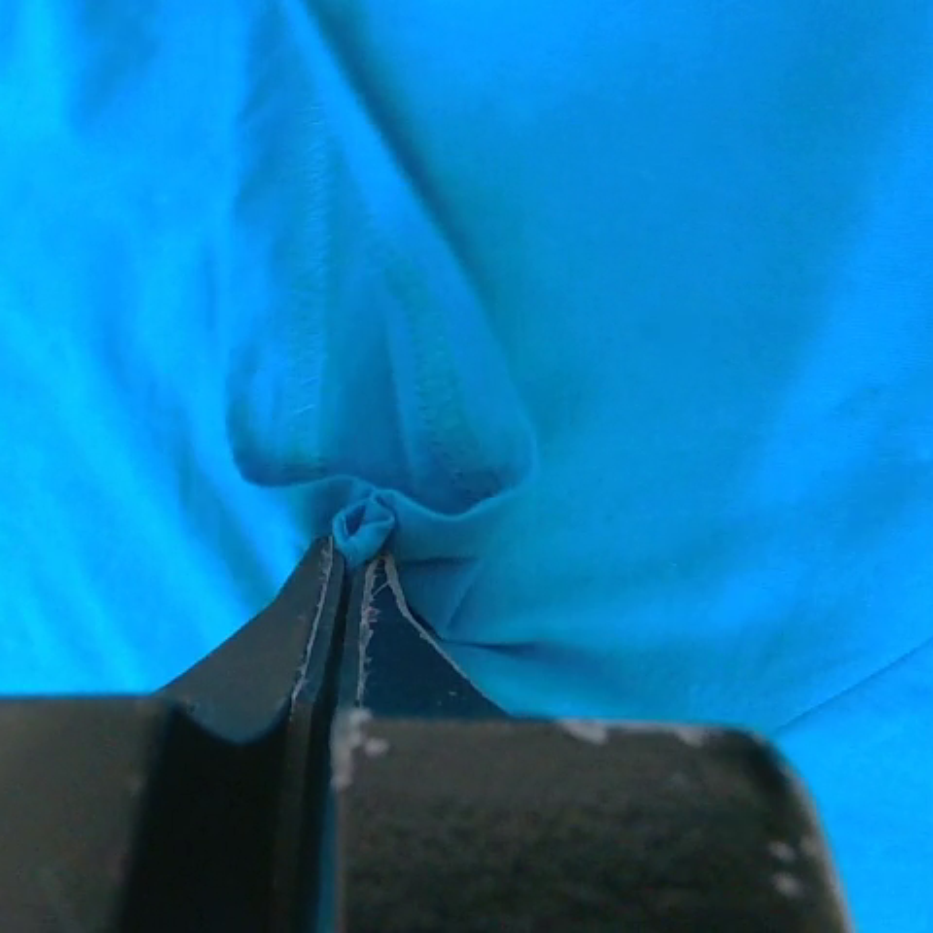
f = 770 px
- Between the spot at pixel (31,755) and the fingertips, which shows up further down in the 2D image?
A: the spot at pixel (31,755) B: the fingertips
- A
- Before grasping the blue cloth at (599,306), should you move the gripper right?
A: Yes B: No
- A
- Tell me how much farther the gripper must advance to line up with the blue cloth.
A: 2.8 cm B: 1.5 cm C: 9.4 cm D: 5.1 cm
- A
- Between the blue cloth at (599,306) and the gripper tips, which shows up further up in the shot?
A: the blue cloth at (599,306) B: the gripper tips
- A
